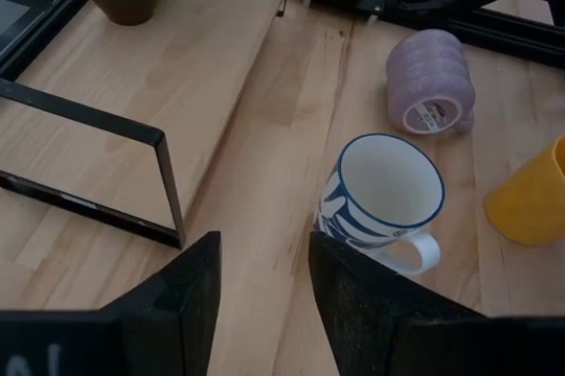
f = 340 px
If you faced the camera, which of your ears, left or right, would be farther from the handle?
right
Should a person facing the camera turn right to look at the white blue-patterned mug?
no
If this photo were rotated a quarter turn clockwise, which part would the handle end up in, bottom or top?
bottom
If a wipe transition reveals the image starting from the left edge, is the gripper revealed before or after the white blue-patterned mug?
before
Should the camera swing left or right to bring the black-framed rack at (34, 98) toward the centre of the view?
left
